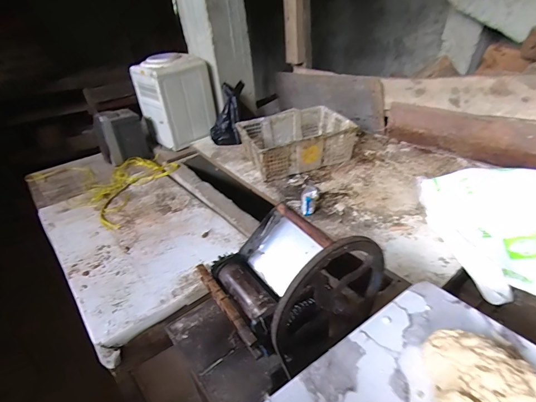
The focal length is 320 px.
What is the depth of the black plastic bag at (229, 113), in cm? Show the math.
Edge pixels: (227, 83), (223, 145)
Real span ≈ 32.8 cm
Span in the image = √((227 − 223)² + (145 − 83)²) = 62 px
Depth = focal length × real span ÷ span in the image = 320 × 32.8 ÷ 62 = 169.3 cm
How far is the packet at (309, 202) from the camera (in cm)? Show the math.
Edge pixels: (313, 185), (304, 216)
Real span ≈ 11.7 cm
Span in the image = √((313 − 304)² + (216 − 185)²) = 32 px
Depth = focal length × real span ÷ span in the image = 320 × 11.7 ÷ 32 = 117.0 cm
